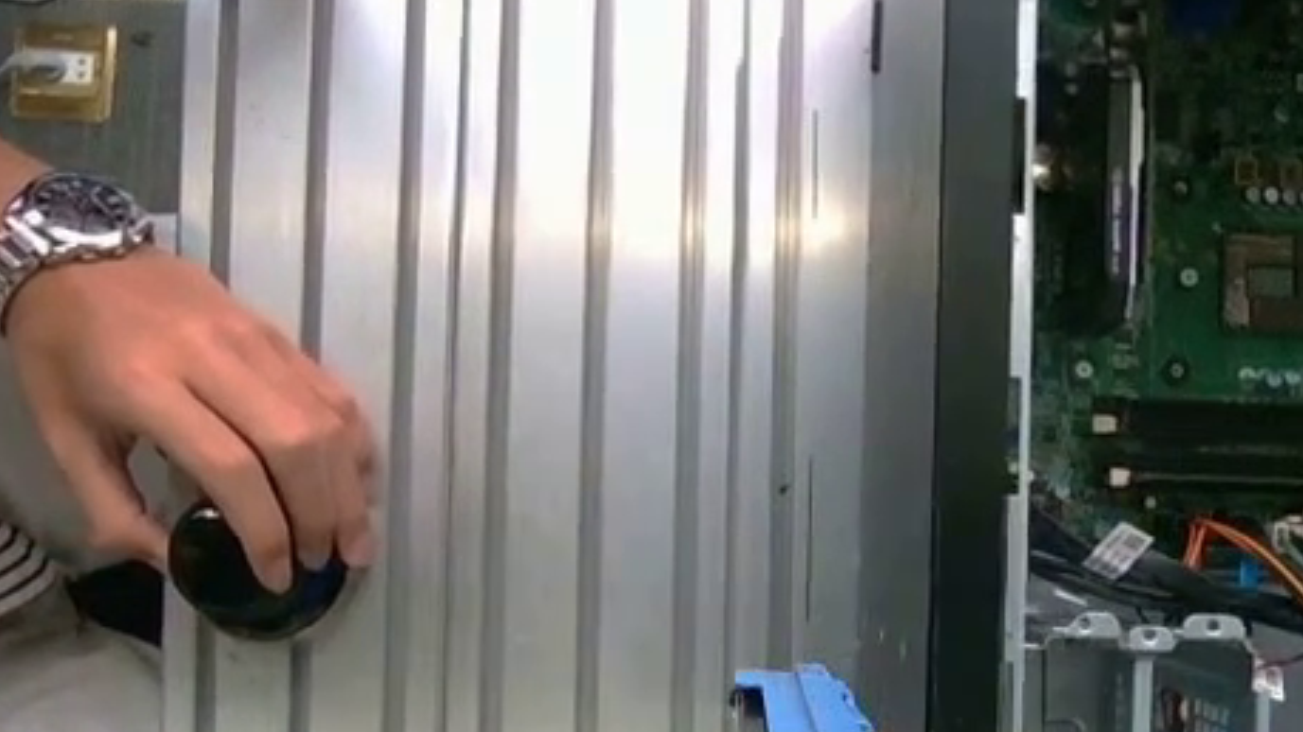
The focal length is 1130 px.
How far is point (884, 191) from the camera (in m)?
0.419
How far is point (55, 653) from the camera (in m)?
0.709
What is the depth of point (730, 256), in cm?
47.4
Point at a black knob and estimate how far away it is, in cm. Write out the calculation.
Pixel: (251, 580)
Opposite edges: (171, 549), (325, 613)
Size in pixels = √((325 − 171)² + (613 − 549)²) = 167 px
Physical size ≈ 6.1 cm
Depth = focal length × physical size ÷ size in pixels = 1130 × 6.1 ÷ 167 = 41.3 cm
